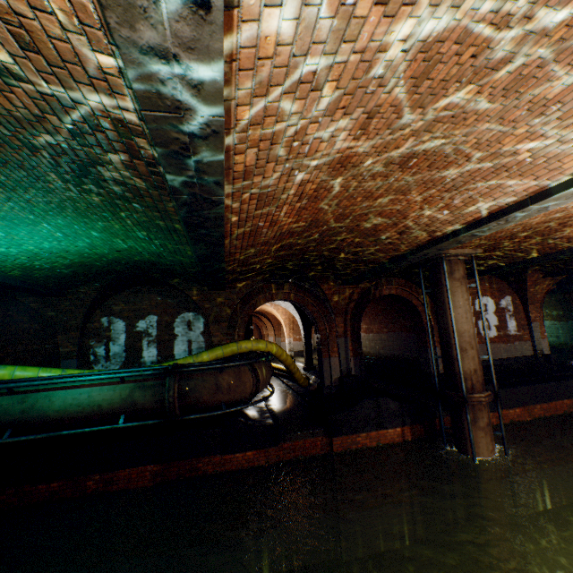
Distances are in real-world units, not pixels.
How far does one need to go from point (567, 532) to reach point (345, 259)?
39.3 ft

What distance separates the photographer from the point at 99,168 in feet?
10.3

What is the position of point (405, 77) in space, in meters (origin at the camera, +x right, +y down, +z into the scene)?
(0.99, -1.75, 2.40)

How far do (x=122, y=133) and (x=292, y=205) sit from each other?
8.40 ft

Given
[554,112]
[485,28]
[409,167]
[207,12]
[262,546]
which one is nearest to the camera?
[207,12]

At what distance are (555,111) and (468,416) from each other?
7786mm

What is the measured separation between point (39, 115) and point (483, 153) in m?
4.66

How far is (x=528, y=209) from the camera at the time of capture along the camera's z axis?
438 centimetres

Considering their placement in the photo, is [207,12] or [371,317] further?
[371,317]

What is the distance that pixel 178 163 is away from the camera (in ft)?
8.55

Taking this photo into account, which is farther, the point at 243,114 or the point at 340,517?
the point at 340,517

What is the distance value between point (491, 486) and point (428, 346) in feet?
19.1

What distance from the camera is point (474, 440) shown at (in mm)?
8102

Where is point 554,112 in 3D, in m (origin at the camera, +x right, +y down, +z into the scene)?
(2.69, -1.75, 2.88)

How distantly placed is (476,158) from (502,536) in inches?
388

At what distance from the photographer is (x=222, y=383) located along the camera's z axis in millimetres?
7008

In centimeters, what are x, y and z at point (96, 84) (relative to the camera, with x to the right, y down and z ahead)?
(-132, -141, 199)

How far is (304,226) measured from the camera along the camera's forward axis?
5.77 m

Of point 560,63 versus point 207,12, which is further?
point 560,63

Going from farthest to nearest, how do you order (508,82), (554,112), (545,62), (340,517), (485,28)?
(340,517) > (554,112) > (508,82) > (545,62) > (485,28)

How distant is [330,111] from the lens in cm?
260

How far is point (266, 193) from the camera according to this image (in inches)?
153

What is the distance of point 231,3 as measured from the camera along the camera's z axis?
4.95ft
